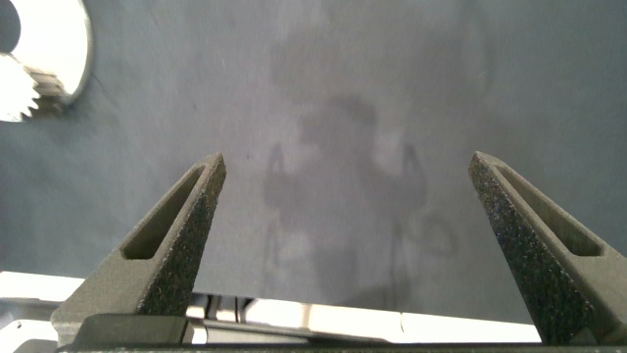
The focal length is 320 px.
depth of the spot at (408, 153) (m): 0.256
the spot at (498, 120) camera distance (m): 0.248
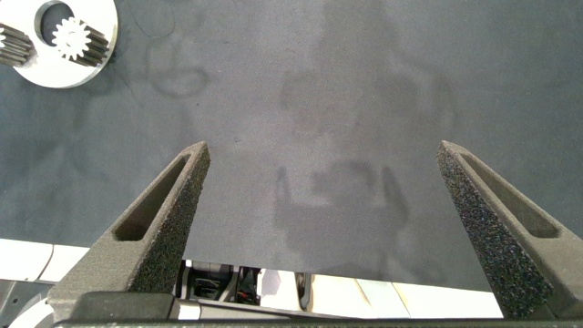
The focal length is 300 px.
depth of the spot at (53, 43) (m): 0.327
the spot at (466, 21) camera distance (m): 0.279
